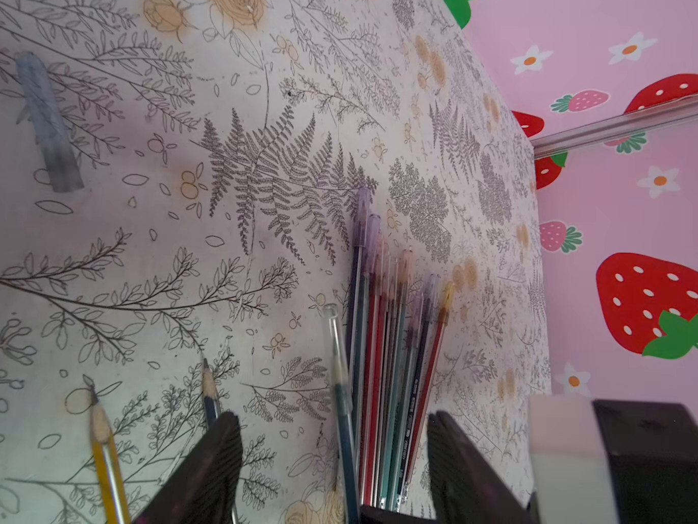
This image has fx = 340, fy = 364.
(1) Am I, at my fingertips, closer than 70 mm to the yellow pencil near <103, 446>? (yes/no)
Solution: no
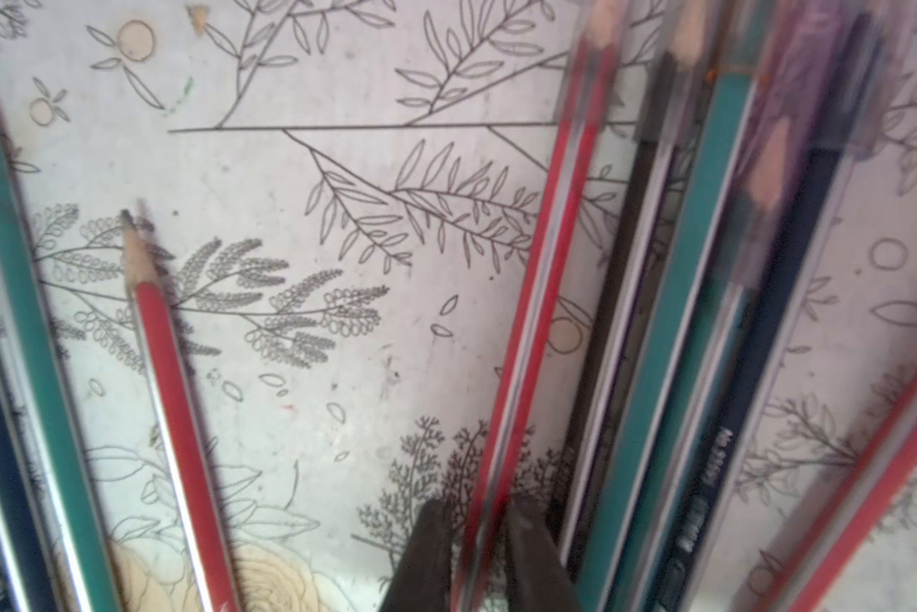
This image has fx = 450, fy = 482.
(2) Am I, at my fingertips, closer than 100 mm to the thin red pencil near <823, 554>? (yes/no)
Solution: yes
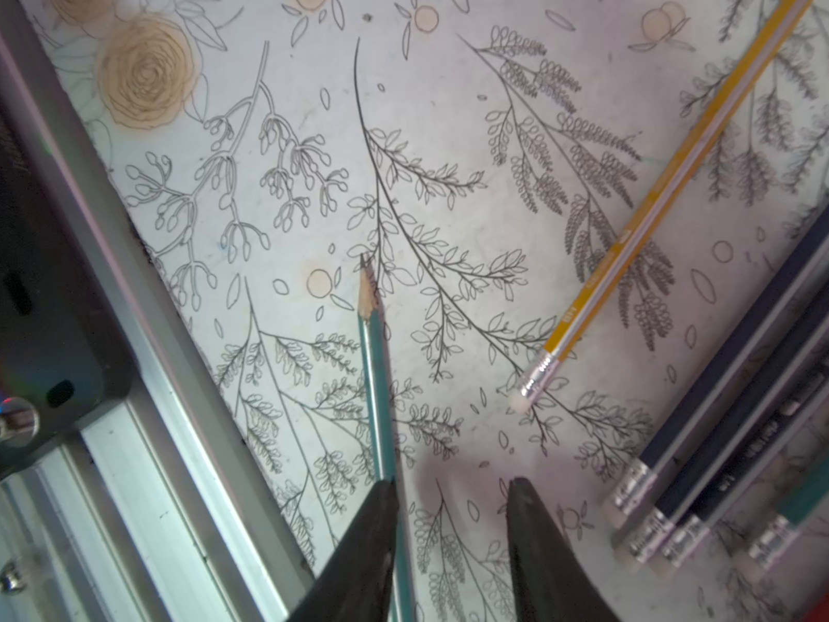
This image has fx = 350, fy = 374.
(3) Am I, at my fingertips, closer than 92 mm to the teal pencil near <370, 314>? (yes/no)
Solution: yes
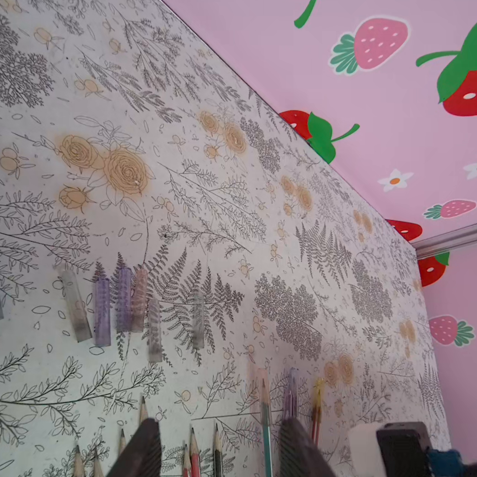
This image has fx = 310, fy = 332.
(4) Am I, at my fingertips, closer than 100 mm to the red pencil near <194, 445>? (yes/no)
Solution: no
